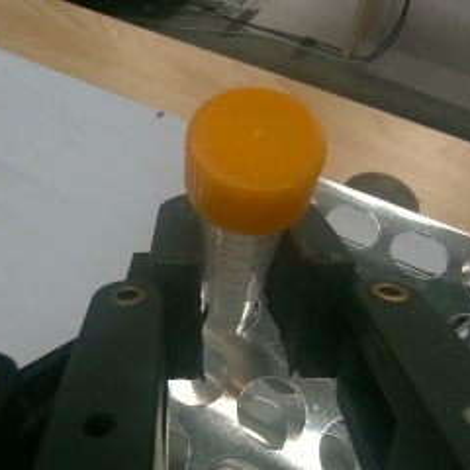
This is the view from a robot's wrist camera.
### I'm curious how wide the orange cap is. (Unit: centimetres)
About 1.8 cm.

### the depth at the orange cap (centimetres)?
About 5.7 cm.

